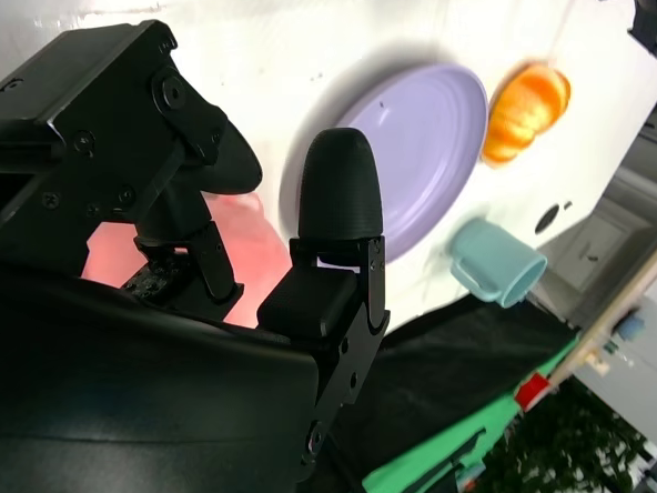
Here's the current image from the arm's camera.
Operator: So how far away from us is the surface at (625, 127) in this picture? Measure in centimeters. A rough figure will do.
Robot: 66 cm
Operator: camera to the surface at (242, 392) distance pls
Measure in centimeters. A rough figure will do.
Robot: 7 cm
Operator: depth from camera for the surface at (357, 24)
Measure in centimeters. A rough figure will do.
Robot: 28 cm
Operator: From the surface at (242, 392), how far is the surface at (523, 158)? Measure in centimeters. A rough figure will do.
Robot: 53 cm
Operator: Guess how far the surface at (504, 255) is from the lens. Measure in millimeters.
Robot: 508 mm
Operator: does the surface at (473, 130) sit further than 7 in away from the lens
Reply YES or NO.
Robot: YES
